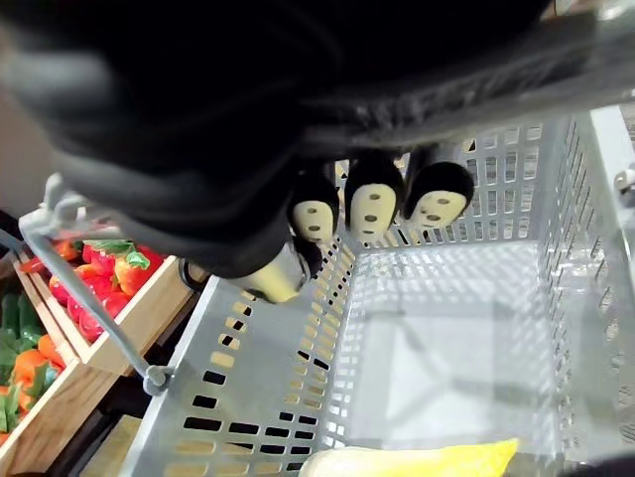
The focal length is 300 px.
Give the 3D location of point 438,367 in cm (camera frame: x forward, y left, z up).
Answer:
(29.6, -12.6, -11.5)

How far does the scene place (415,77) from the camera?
0.062m

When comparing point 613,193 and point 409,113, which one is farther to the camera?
point 613,193

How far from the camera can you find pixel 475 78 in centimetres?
5.9

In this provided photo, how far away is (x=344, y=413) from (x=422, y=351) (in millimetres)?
103

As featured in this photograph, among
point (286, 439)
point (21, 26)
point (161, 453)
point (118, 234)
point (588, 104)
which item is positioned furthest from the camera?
point (286, 439)

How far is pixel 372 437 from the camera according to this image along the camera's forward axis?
0.293 meters

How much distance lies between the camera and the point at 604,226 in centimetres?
13.0

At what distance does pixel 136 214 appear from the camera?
0.064m

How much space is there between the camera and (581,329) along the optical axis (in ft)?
0.550

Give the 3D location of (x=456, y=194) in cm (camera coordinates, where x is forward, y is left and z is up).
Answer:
(7.6, -3.7, 1.4)

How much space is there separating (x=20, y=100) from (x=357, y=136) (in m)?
0.064

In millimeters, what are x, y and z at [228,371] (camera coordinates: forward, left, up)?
(209, 57, -85)

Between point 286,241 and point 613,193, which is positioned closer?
point 286,241

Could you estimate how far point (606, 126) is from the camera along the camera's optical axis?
0.135 meters

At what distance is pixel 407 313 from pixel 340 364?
95 millimetres

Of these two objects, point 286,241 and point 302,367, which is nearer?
point 286,241

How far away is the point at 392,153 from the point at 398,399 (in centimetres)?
29.7

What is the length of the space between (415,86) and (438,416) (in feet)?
1.005

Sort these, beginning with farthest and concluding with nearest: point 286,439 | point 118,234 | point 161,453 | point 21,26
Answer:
point 286,439
point 161,453
point 118,234
point 21,26

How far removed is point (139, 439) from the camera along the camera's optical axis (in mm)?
161

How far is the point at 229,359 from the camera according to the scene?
0.210m

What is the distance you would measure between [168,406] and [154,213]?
6.11 inches
